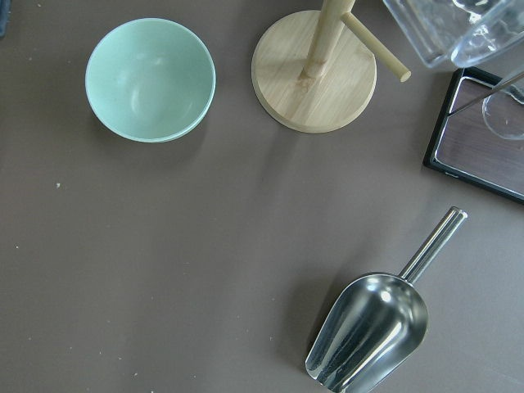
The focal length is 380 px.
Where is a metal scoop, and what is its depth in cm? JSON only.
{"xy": [373, 327], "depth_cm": 40.7}
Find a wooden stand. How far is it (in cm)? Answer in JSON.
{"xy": [315, 74], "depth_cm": 43.7}
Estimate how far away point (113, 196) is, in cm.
43.4
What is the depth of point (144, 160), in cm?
44.0
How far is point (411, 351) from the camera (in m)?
0.393
